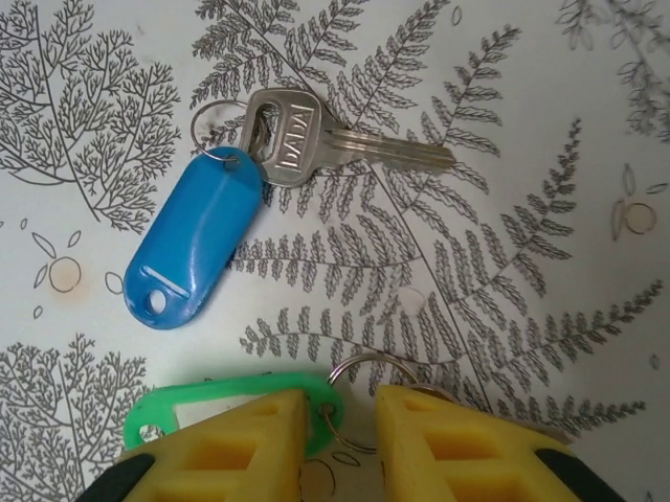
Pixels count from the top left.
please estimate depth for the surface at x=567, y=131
100 mm
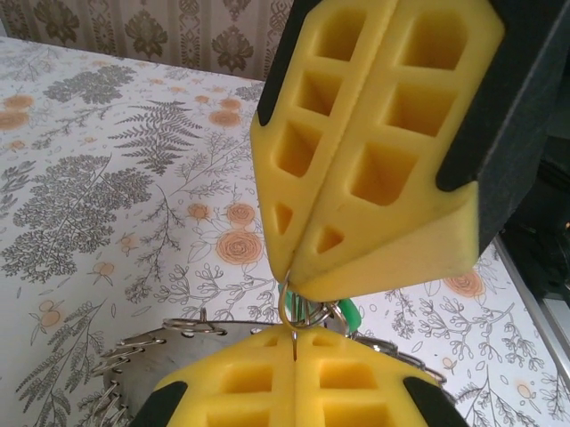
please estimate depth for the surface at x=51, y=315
232 mm
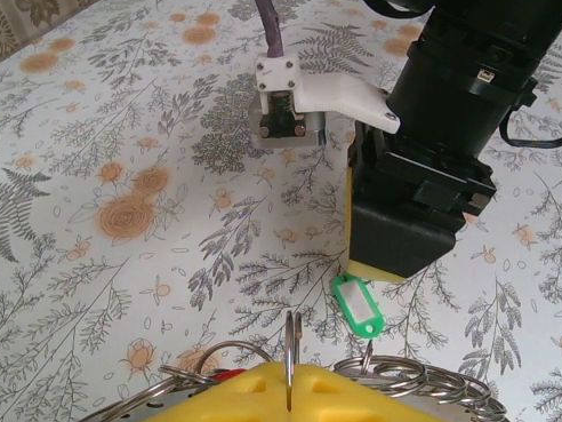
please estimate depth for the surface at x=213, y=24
555 mm
